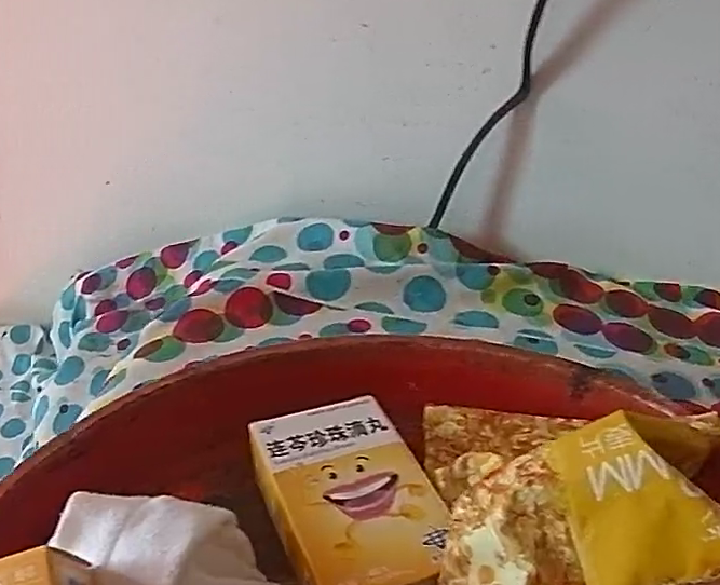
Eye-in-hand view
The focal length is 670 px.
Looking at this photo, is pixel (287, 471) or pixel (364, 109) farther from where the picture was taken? Looks like pixel (364, 109).
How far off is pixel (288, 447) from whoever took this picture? Depth: 22.8 cm.
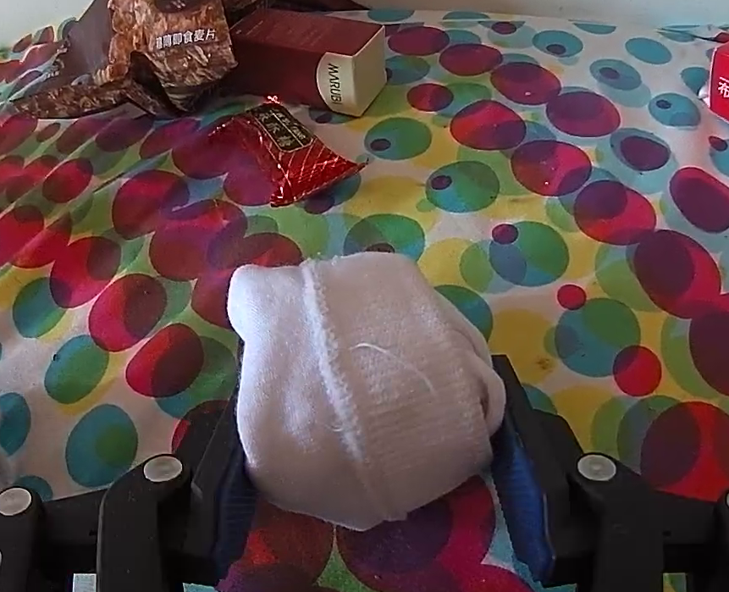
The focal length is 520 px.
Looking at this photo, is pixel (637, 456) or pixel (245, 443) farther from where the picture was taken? Looks like pixel (637, 456).
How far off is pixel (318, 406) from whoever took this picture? Depth: 8.6 cm.
